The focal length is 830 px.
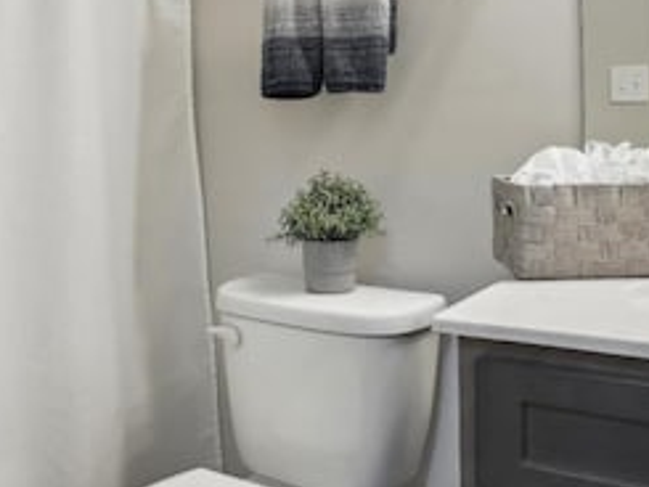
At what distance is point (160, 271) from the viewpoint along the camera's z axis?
1809mm

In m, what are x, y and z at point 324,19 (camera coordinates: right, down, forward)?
(0.00, -0.43, 1.54)

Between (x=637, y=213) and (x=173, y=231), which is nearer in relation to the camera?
(x=637, y=213)

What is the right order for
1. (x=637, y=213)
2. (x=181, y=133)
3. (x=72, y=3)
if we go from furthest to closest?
(x=181, y=133)
(x=72, y=3)
(x=637, y=213)

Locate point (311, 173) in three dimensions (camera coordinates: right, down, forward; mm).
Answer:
(-28, -152, 1742)

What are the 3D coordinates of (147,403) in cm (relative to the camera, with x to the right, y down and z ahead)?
(-38, 33, 182)

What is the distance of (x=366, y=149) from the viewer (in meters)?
1.67

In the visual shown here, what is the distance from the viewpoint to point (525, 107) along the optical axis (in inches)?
59.2

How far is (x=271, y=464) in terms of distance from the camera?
160 centimetres

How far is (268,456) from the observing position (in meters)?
1.60

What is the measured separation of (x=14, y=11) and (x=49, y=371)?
0.66 metres

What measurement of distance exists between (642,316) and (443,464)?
74 cm

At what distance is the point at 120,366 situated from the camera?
1731mm

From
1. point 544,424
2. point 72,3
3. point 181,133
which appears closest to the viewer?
point 544,424

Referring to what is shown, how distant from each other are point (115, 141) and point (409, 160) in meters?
0.60

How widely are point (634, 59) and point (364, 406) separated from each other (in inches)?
29.9

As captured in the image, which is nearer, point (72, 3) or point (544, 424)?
point (544, 424)

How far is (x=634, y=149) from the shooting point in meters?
1.38

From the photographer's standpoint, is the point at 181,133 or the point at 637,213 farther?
the point at 181,133

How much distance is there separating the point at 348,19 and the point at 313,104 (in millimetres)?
246

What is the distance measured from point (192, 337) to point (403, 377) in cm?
57

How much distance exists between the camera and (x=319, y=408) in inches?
59.6

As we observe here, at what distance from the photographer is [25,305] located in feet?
4.97
